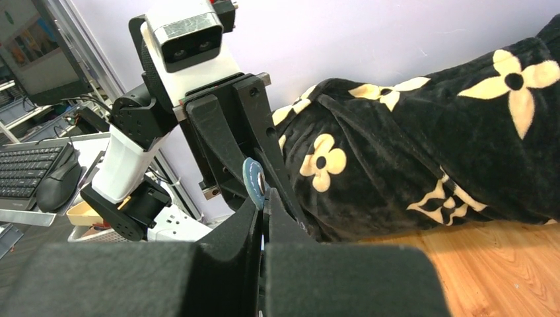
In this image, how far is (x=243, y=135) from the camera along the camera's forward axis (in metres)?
0.213

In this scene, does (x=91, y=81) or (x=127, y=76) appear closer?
(x=91, y=81)

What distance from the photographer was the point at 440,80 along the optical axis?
1.794ft

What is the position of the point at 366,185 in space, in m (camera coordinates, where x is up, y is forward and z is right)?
(-0.052, 0.517, 0.163)

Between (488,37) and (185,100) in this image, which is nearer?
(185,100)

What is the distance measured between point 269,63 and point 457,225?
52.6cm

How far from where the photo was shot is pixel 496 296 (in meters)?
0.471

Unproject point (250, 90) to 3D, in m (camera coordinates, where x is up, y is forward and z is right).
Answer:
(0.048, 0.206, -0.019)

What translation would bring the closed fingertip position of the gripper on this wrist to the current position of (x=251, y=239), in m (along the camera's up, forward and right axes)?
(-0.004, -0.068, -0.002)

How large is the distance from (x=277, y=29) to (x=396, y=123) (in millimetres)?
296

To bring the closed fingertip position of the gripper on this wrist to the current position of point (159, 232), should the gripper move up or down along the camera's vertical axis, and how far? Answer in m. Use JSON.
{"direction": "down", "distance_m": 0.105}

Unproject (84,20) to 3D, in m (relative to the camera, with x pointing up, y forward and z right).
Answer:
(0.274, 0.566, -0.387)

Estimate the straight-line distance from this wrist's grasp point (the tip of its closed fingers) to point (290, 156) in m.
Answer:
0.453

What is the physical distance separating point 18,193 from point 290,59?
58.8cm

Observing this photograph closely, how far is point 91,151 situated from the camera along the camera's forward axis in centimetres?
55.9

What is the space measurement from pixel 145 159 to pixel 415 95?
1.565ft

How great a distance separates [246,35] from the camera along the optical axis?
57.6 centimetres

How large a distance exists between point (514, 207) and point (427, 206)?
14.1 cm

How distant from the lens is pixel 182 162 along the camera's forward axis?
0.741 metres

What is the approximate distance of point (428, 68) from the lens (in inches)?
23.62

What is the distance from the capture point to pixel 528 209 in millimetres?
481

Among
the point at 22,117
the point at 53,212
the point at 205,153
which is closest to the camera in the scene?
the point at 205,153

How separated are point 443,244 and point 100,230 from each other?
88.9 cm

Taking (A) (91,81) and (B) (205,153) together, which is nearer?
(B) (205,153)

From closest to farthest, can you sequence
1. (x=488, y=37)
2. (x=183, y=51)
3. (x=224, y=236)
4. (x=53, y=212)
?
(x=224, y=236)
(x=183, y=51)
(x=53, y=212)
(x=488, y=37)

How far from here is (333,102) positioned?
1.832ft

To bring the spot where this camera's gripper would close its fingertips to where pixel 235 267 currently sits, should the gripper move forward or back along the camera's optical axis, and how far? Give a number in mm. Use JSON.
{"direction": "back", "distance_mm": 102}
